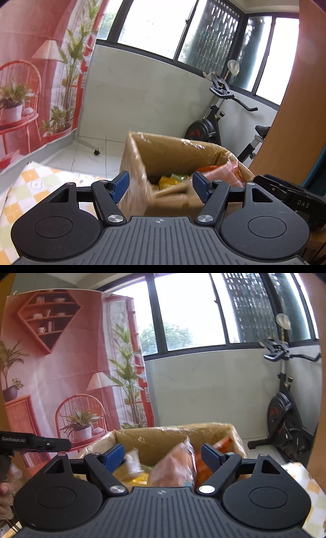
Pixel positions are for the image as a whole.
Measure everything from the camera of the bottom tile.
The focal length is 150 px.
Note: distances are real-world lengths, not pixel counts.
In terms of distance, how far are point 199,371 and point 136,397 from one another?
676 millimetres

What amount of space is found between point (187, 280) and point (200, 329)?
701mm

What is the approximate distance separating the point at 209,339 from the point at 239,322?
43.7cm

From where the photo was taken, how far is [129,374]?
126.4 centimetres

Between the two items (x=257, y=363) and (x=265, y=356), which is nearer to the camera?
(x=265, y=356)

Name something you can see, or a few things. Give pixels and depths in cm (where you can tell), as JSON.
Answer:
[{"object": "yellow pack", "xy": [130, 473]}, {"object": "orange-pink bag", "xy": [173, 469]}, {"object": "orange pack", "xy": [204, 469]}, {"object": "red printed backdrop", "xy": [61, 364], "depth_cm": 83.7}, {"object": "box", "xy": [163, 436], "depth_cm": 33.6}, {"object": "exercise bike", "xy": [285, 420], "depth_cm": 89.0}]

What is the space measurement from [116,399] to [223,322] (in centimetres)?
137.8

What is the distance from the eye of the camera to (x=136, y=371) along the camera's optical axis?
51.96 inches

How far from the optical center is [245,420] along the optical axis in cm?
145.1

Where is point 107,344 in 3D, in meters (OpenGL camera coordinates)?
(-0.426, 0.518, -1.095)

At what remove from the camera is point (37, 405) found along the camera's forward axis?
0.727 metres

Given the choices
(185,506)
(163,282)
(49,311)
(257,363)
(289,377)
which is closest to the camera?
(185,506)

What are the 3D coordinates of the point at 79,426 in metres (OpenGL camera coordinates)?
(-0.578, -0.129, -0.957)

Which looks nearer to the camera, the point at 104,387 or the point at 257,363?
the point at 104,387

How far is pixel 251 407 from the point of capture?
1399mm

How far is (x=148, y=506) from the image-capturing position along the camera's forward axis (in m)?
0.047

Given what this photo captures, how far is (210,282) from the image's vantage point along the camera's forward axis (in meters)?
1.263

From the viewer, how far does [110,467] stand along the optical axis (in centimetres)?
10.0
